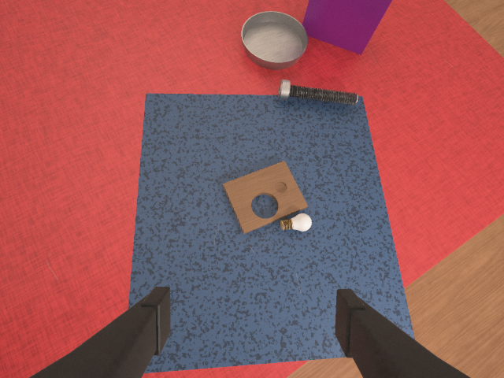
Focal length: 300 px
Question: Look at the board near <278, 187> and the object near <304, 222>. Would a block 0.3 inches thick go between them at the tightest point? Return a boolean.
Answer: false

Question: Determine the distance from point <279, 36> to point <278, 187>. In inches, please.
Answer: 11.1

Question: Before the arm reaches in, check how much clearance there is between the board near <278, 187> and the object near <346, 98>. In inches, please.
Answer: 4.1

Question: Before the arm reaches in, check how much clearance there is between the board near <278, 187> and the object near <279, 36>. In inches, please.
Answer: 6.6

